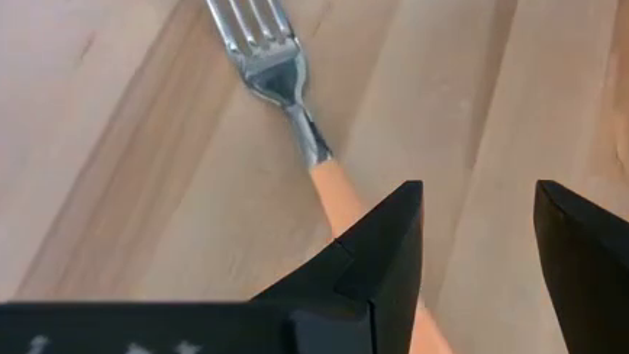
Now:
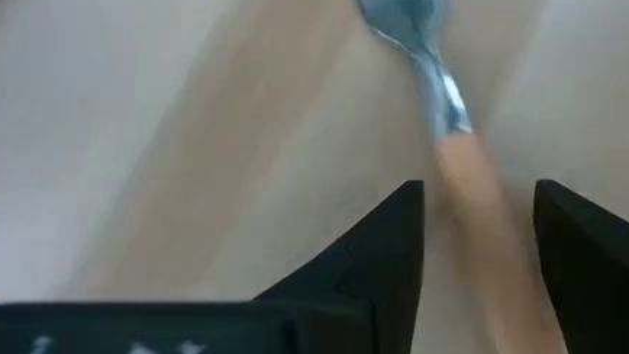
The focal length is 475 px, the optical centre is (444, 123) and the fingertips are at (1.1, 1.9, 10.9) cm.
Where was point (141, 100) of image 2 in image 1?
[56, 164]
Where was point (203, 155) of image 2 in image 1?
[115, 213]
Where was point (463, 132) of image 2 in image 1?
[330, 162]
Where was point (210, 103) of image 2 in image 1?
[118, 167]
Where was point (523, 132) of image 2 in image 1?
[365, 167]
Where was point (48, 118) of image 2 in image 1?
out of view
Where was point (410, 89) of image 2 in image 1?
[285, 135]
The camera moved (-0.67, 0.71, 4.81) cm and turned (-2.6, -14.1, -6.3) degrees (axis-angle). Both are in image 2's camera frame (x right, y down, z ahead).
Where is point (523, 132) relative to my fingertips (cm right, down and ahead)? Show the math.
Same point in image 1: (365, 167)
Lens distortion: small
Without the rotation = (365, 167) rotated by (2.6, 14.1, 6.3) degrees = (479, 142)
Parallax in x = 479 − 523 = -44 px
Pixels from centre = 479 − 444 = 35 px
Depth = (focal length × move right − pixels from centre × move ahead) / parallax = (475 × (-0.67) − 35 × 4.81) / (-44) = (-318.25 − 168.35) / (-44) = -486.6 / (-44) = 11.1 cm
Right of the camera = (x − centre x) × depth / focal length = (523 − 444) × 11.1 / 475 = 1.8 cm
Down from the camera = (y − centre y) × depth / focal length = (132 − 123) × 11.1 / 475 = 0.2 cm
From the fingertips = (right, down, depth) − fingertips = (1.8, 0.2, 11.1) − (1.1, 1.9, 10.9) = (0.7, -1.7, 0.2) cm
Between the fingers? maybe
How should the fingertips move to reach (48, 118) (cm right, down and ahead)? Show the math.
Same point in image 1: out of view, so can't triangulate
Depth by eye ≈ 12.2 cm
Right of the camera = (x − centre x) × depth / focal length = (48 − 444) × 12.2 / 475 = -10.2 cm
Down from the camera = (y − centre y) × depth / focal length = (118 − 123) × 12.2 / 475 = -0.1 cm
From the fingertips = (right, down, depth) − fingertips = (-10.2, -0.1, 12.2) − (1.1, 1.9, 10.9) = (-11.3, -2.0, 1.3) cm
Between the fingers? no
